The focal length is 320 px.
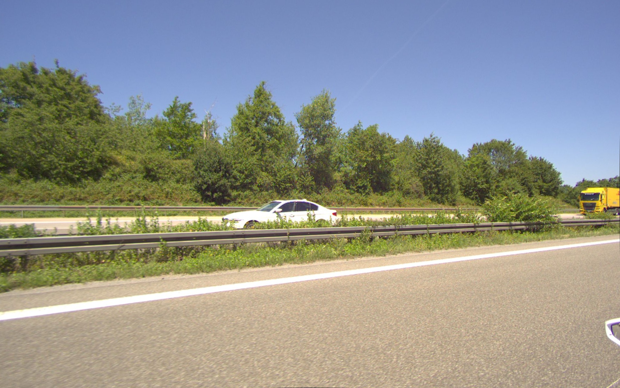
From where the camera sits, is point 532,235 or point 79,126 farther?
point 79,126

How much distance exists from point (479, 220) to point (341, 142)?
29520mm

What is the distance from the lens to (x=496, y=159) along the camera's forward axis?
60.8 meters

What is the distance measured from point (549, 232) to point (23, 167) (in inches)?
1323

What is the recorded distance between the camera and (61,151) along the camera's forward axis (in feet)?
81.8

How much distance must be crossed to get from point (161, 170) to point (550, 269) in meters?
28.7

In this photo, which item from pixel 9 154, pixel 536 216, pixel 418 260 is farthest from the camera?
pixel 9 154

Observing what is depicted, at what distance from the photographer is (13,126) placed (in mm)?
22783

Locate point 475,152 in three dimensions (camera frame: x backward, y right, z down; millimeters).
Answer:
(-52572, 26964, -6980)

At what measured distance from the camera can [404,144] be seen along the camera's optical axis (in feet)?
167

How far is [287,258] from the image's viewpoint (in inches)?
289

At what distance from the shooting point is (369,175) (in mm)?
39845

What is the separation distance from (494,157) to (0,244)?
69.5 m

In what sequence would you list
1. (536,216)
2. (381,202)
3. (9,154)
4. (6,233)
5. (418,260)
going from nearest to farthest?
1. (6,233)
2. (418,260)
3. (536,216)
4. (9,154)
5. (381,202)

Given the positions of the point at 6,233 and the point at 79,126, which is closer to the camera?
the point at 6,233

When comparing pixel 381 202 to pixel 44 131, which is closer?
pixel 44 131

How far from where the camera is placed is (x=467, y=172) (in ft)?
161

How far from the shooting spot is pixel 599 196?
4573 centimetres

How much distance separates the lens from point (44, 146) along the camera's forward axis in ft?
85.6

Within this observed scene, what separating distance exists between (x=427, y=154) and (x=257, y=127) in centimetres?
2823

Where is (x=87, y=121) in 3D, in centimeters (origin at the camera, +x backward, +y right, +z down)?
(-2601, -1843, -589)

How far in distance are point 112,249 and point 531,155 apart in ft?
293

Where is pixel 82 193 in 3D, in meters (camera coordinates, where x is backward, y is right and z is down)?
(-24.30, -17.54, -0.22)
